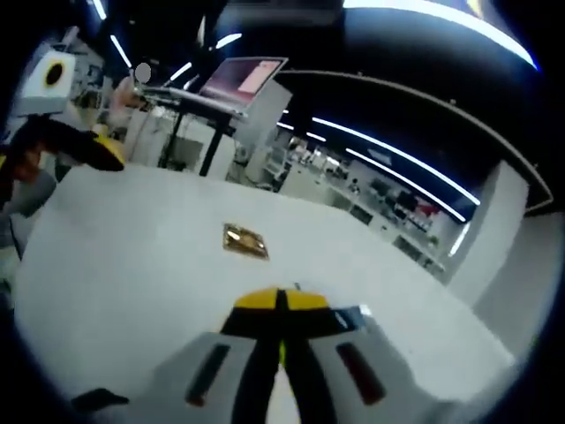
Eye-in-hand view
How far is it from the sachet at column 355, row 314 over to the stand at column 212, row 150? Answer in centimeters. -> around 71.3 centimeters
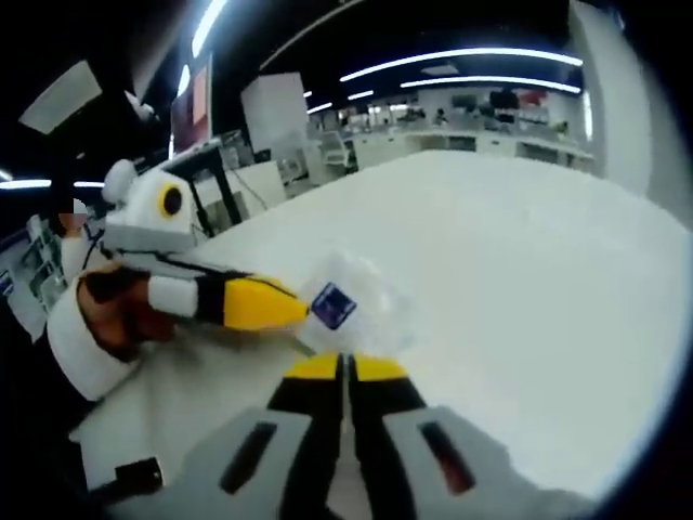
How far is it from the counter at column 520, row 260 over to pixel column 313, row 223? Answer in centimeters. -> around 27.5 centimeters
